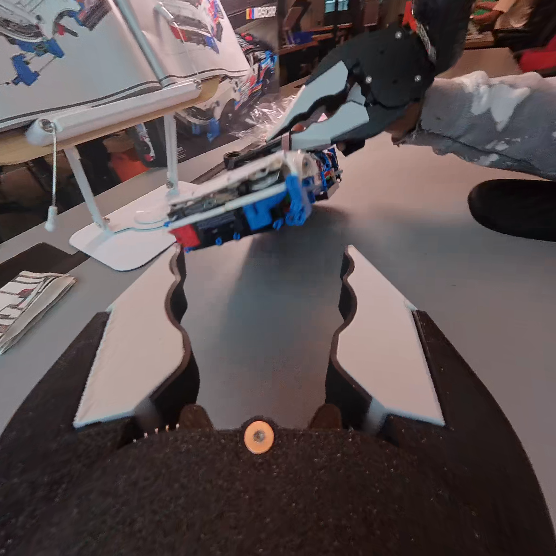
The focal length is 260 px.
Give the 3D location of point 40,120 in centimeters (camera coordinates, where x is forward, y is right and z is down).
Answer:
(21.6, -21.0, -14.0)

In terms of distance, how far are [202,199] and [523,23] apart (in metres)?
3.818

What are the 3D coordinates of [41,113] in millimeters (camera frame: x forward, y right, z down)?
(218, -211, -147)

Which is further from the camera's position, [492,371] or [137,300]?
[492,371]

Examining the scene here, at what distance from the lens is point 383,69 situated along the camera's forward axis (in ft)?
0.794

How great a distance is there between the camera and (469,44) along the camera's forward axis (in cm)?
200.4

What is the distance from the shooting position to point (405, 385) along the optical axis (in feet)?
0.223

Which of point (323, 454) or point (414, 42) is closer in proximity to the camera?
point (323, 454)

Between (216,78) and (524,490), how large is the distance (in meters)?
0.485

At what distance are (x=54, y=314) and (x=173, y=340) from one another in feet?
0.980

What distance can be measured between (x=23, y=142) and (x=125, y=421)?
299 millimetres

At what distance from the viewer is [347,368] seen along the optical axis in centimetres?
7.1

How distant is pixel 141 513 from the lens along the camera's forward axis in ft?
0.138

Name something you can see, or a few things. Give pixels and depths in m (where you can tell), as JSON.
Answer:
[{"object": "pull cord", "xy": [52, 194]}, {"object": "brick-built model car", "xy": [253, 197], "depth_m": 0.167}, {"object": "grey table", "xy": [460, 285], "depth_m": 0.272}, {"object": "pale mottled sleeve", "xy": [493, 124], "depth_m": 0.284}]

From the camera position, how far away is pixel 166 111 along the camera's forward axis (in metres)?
0.318

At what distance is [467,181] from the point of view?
423mm

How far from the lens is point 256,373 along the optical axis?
0.219 metres

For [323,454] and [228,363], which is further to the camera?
[228,363]
